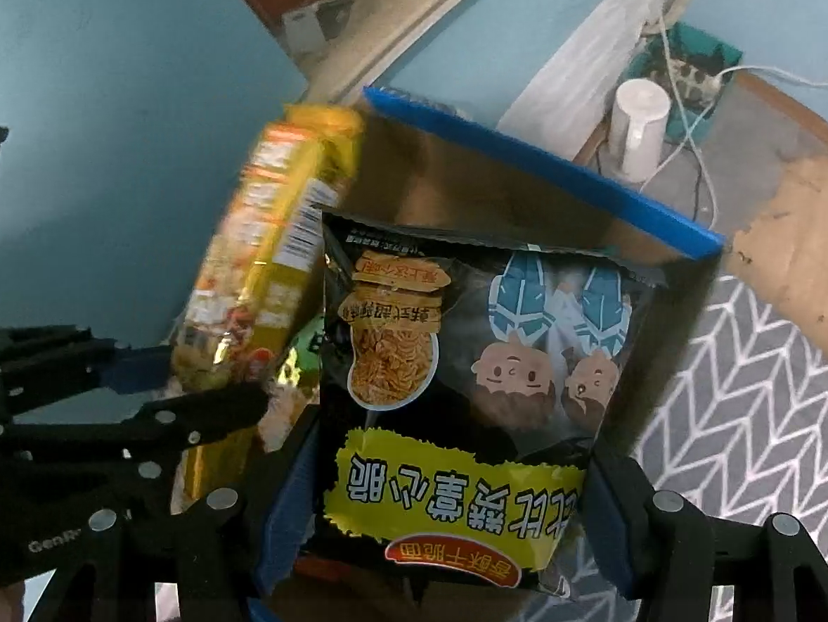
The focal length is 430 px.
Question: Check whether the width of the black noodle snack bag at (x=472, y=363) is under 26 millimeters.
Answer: No

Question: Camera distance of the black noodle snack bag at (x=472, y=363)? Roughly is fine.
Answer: 9 centimeters

